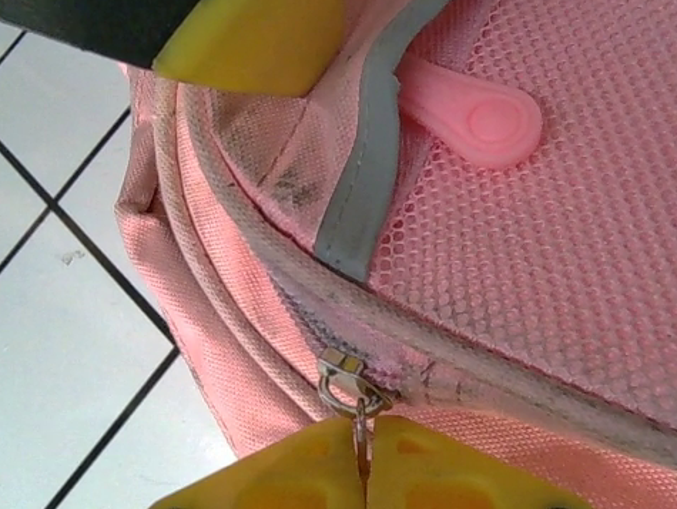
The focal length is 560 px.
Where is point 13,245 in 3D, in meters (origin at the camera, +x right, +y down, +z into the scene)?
(-0.146, -0.004, 0.254)

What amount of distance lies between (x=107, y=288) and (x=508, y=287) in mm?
186

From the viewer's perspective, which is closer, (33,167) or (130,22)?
(130,22)

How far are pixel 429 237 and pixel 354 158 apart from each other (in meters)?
0.018

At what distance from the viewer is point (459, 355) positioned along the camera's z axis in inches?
3.20

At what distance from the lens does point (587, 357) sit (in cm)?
7.6

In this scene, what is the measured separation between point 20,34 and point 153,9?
279mm

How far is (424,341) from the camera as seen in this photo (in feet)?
0.273

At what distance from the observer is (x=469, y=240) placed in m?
0.089

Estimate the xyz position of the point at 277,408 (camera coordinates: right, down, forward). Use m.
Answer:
(-0.012, 0.031, 0.115)

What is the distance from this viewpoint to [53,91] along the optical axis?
0.903ft

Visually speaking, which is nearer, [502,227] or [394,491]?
[394,491]

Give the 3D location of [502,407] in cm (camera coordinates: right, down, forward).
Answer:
(2.3, 2.1, 7.9)

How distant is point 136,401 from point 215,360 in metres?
0.100

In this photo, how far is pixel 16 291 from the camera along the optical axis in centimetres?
24.5

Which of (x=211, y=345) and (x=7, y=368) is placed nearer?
(x=211, y=345)

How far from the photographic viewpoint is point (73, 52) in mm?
279

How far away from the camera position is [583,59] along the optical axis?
0.093 meters

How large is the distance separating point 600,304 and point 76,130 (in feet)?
0.821

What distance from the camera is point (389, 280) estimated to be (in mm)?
90

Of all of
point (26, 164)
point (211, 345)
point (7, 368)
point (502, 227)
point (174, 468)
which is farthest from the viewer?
point (26, 164)

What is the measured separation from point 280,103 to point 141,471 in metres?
0.152

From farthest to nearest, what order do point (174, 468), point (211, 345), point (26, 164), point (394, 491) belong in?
point (26, 164) → point (174, 468) → point (211, 345) → point (394, 491)
